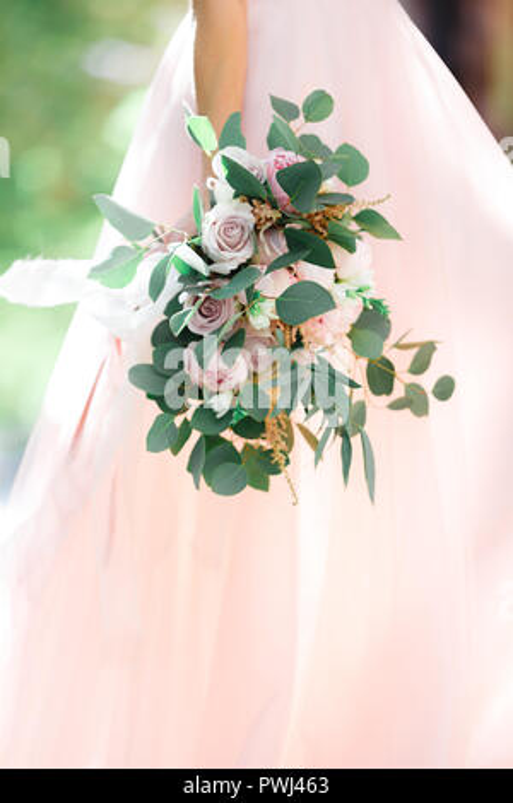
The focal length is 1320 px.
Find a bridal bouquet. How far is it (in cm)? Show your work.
Location: (269, 306)
Edges: (269, 484), (272, 98)
Apparent span = √((272 − 269)² + (484 − 98)²) = 386 px
Physical span ≈ 35.2 cm
Depth = focal length × physical span ÷ apparent span = 1320 × 35.2 ÷ 386 = 120.4 cm
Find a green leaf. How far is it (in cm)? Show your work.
Location: (368, 463)
Edges: (363, 429), (373, 501)
Apparent span = √((373 − 363)² + (501 − 429)²) = 73 px
Physical span ≈ 6.8 cm
Depth = focal length × physical span ÷ apparent span = 1320 × 6.8 ÷ 73 = 123.0 cm
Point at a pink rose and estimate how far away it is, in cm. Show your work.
Location: (228, 234)
Edges: (224, 272), (233, 200)
Apparent span = √((233 − 224)² + (272 − 200)²) = 73 px
Physical span ≈ 6.4 cm
Depth = focal length × physical span ÷ apparent span = 1320 × 6.4 ÷ 73 = 115.7 cm
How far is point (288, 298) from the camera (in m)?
1.175
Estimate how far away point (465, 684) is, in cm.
139.9
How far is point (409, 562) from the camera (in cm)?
143.1
